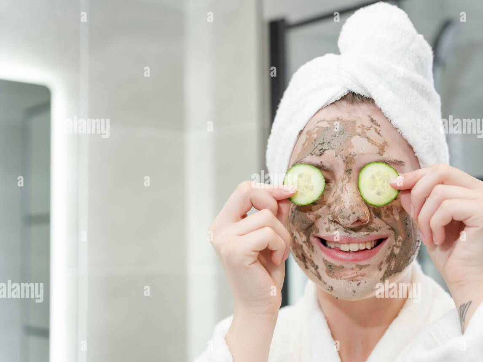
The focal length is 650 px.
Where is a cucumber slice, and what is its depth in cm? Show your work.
Location: (377, 183)
Endpoints: (375, 162), (379, 206)
Size in pixels = √((379 − 375)² + (206 − 162)²) = 44 px
Physical size ≈ 4.3 cm
Depth = focal length × physical size ÷ size in pixels = 650 × 4.3 ÷ 44 = 63.5 cm
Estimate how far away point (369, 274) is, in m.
0.651
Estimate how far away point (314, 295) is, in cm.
79.0
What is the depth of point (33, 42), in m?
0.941
